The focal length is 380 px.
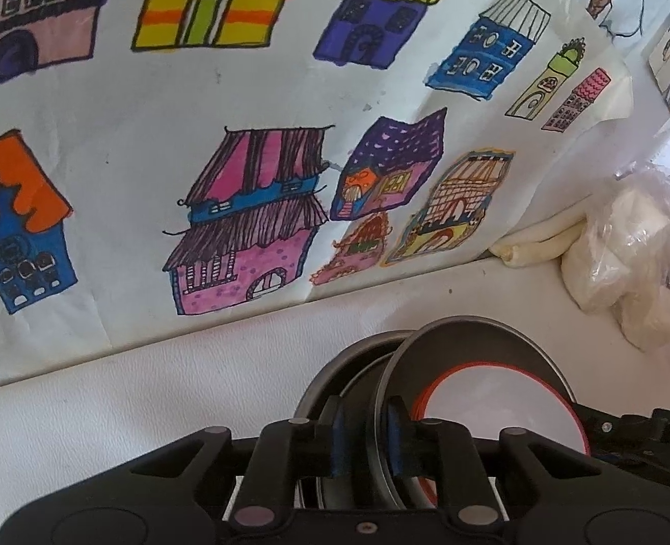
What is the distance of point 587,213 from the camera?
34.8 cm

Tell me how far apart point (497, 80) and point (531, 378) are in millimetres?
143

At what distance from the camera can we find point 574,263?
34.4cm

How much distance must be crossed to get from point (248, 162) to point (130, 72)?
60 millimetres

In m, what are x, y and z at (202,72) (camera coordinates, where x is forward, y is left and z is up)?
(0.097, 0.040, 0.060)

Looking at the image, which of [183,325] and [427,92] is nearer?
[427,92]

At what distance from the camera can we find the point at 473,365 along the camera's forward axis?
15.0cm

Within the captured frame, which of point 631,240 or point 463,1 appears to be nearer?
point 463,1

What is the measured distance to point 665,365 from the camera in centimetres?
36.6

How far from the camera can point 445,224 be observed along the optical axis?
0.833 ft

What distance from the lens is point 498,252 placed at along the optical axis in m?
0.33

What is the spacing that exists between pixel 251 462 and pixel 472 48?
0.17 metres

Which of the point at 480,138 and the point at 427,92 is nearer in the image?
the point at 427,92

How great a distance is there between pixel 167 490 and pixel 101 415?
0.408 ft

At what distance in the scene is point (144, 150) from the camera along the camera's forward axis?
0.11 metres

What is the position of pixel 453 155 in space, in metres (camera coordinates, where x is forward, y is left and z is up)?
(0.198, -0.064, 0.066)

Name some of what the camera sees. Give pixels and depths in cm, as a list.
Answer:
- white counter (133, 412): 15.8 cm

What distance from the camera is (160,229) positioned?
139 mm
